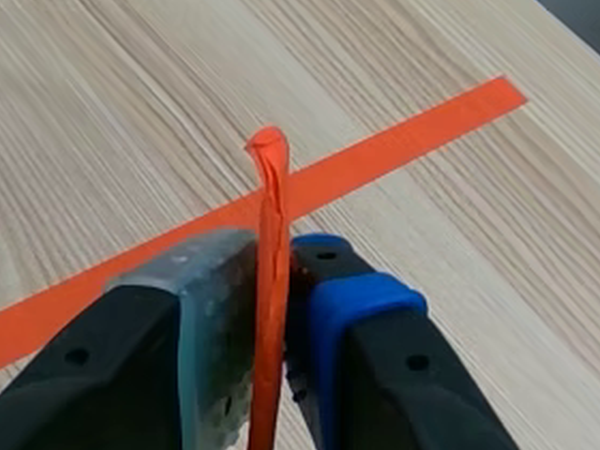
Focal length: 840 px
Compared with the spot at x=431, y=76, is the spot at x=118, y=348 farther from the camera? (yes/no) no
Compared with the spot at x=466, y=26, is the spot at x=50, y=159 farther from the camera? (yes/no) no
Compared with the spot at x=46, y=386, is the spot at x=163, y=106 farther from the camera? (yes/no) yes
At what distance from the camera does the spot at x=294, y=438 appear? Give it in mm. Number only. 280
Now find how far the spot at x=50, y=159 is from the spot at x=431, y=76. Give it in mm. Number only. 180
